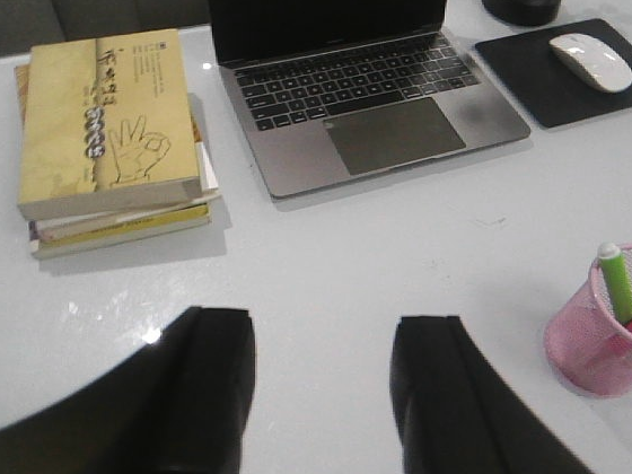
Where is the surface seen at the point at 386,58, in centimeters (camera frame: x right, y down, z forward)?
(8.6, -21.9, 67.1)

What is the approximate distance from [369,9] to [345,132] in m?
0.182

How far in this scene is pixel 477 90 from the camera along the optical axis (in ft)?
2.115

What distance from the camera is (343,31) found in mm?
674

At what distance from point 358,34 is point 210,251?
351mm

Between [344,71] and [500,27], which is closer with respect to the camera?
[344,71]

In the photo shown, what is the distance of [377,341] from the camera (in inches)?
18.32

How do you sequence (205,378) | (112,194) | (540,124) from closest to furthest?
(205,378), (112,194), (540,124)

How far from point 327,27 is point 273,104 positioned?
0.131 meters

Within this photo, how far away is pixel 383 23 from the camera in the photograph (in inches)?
27.00

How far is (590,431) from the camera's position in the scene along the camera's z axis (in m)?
0.432

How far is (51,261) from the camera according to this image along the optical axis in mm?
496

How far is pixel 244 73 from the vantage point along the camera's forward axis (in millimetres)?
641

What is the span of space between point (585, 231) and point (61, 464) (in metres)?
0.564

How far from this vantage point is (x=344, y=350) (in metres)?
0.459

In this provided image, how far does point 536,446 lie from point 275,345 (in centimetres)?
39.3

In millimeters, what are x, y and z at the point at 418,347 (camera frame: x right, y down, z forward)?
(19, 20, 102)

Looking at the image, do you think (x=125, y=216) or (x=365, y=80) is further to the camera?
(x=365, y=80)

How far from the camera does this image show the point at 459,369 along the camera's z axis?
96 millimetres

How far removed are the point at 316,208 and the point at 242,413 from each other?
450 millimetres

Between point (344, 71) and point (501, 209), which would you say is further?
point (344, 71)

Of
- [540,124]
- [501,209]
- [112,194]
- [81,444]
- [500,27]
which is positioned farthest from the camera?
[500,27]

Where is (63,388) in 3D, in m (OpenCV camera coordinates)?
(-0.191, 0.115, 0.432)
